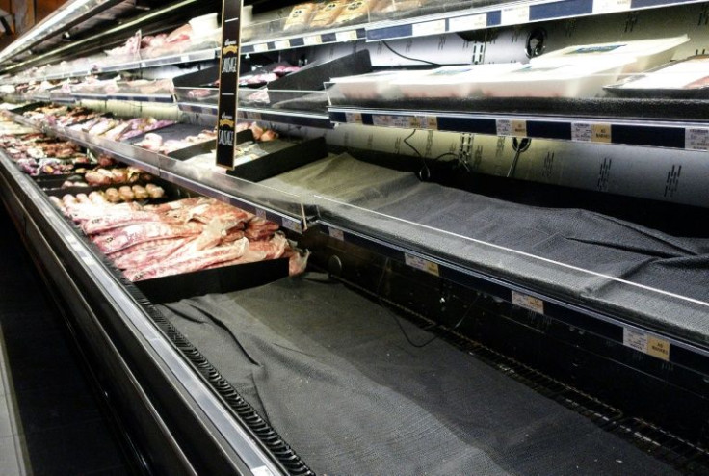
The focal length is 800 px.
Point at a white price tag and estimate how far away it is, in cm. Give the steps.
Location: (646, 343)
Edges: (623, 334), (669, 353)
Span in pixels = sqrt((669 - 623)^2 + (353 - 334)^2) = 50 px
Real span: about 9.0 cm
Distance = focal length * real span / span in pixels = 800 * 9.0 / 50 = 144.0 cm
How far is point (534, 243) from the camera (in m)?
1.79
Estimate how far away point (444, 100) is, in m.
1.90
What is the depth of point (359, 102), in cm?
213.9
